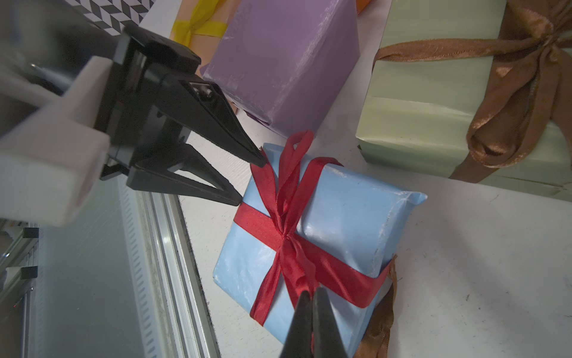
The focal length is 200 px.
1. Can you measure the lilac box located at (287, 62) to the point at (322, 176) (cm)?
Around 11.5 cm.
2. Camera distance of the lilac box located at (287, 62) (cm)?
It's 19.1 cm away.
3. The point at (98, 79) nearer to the lens than the point at (503, 239)?
Yes
4. Find the depth of the point at (324, 199). (Unit: cm)
I'd say 14.7 cm.
5. Find the depth of the point at (374, 62). (Unit: cm)
Approximately 17.6 cm.
6. Which lies at a shorter distance from the camera: the point at (322, 176) or the point at (249, 319)?
Going with the point at (322, 176).
7. how far is the point at (374, 62) from the point at (324, 199) in real life
(Unit: cm)
Best guess: 12.4 cm.
8. How far off is the point at (418, 53) from whoever took this picture (cm)?
Depth: 15.6 cm.
